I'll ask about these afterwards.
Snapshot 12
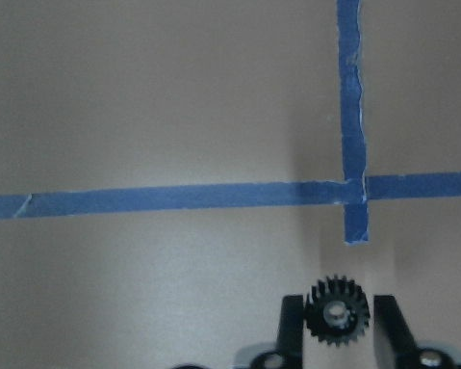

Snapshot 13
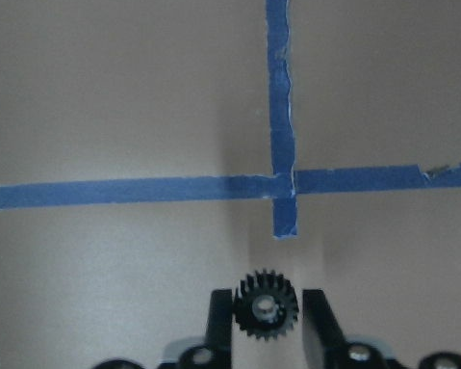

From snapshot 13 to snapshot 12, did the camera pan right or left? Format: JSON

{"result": "left"}

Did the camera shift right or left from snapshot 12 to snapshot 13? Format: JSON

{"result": "right"}

